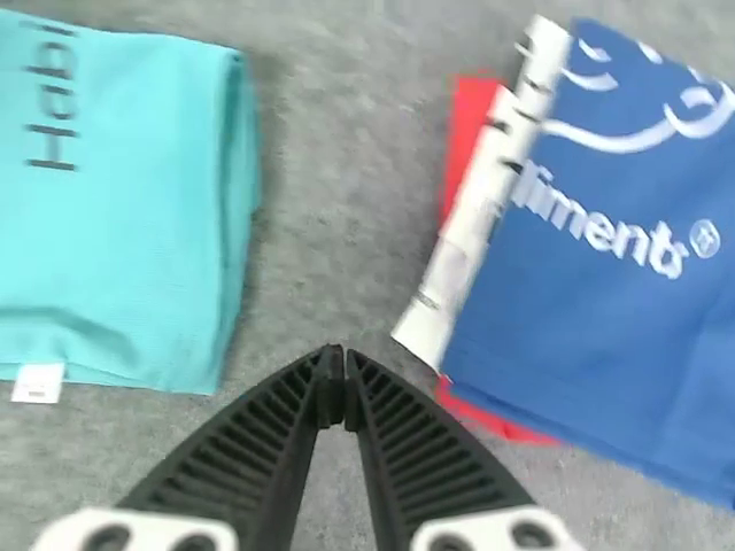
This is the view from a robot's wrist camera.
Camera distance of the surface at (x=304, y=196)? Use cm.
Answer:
25.3 cm or so.
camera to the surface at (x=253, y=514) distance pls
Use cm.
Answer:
I'd estimate 8.0 cm.
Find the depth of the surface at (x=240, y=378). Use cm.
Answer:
Maybe 24.4 cm.
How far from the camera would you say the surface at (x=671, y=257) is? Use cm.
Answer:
Looks like 21.8 cm.
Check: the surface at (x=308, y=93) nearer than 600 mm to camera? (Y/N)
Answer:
Y
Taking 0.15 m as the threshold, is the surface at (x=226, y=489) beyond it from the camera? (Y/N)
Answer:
N
